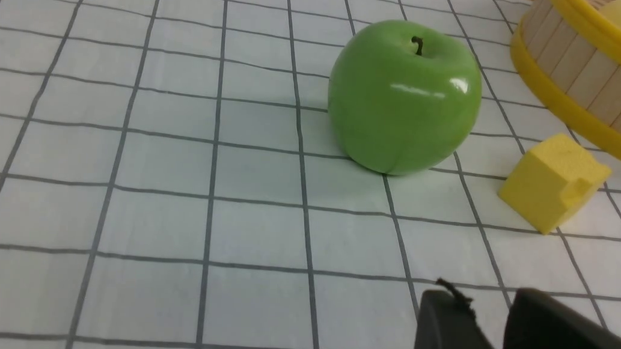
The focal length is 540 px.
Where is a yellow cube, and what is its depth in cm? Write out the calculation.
Pixel: (556, 177)
Endpoints: (522, 216), (582, 147)
Span in pixels = sqrt((582 - 522)^2 + (216 - 147)^2) = 91 px
Real span: about 4.8 cm
Depth = focal length * real span / span in pixels = 540 * 4.8 / 91 = 28.5 cm
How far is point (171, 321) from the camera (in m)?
0.22
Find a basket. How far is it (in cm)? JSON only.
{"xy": [584, 65], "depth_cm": 35.8}
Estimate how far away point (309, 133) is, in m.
0.32
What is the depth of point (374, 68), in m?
0.27
